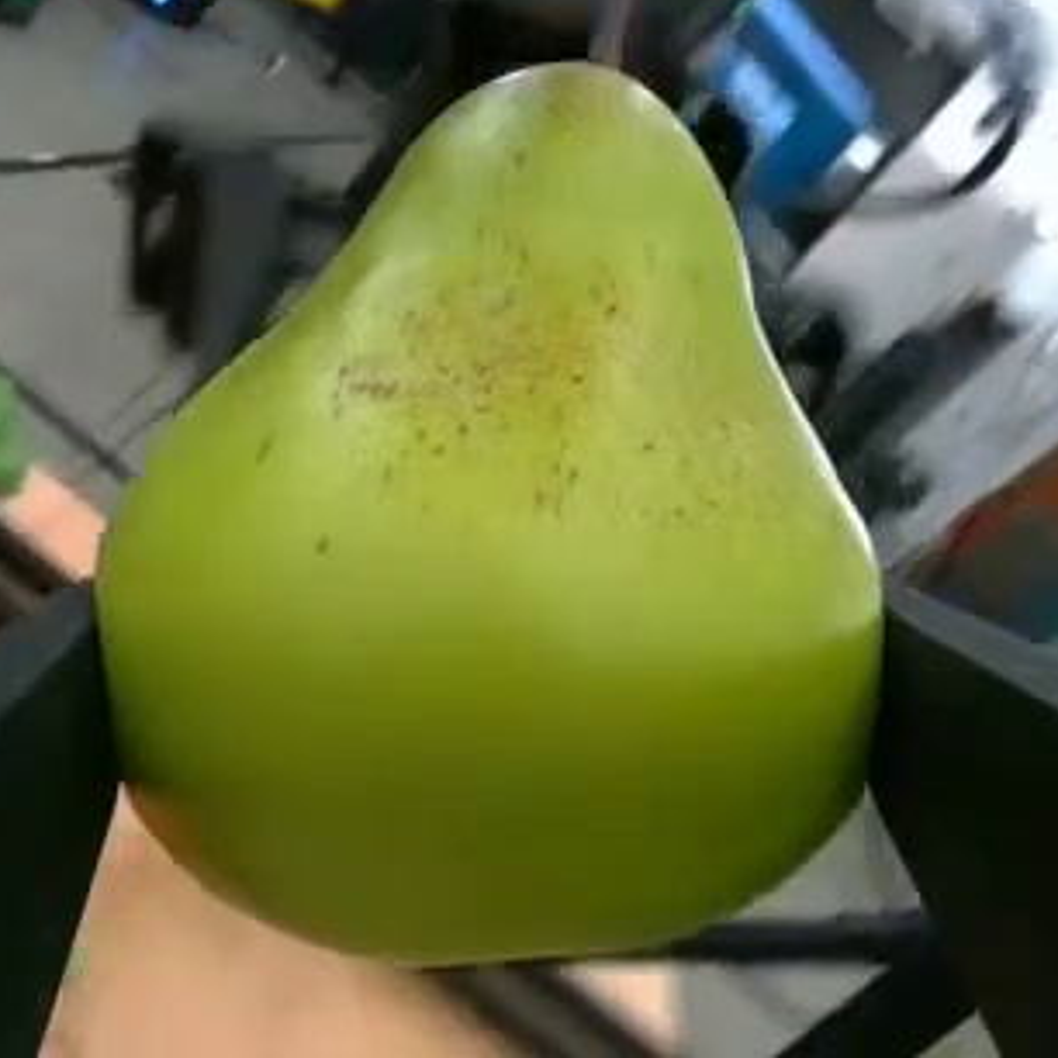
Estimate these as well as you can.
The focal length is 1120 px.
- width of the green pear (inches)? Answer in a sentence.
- From the image, the width of the green pear is estimated at 2.4 inches.
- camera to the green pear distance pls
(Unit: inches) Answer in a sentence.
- From the lens, the green pear is about 3.3 inches away.
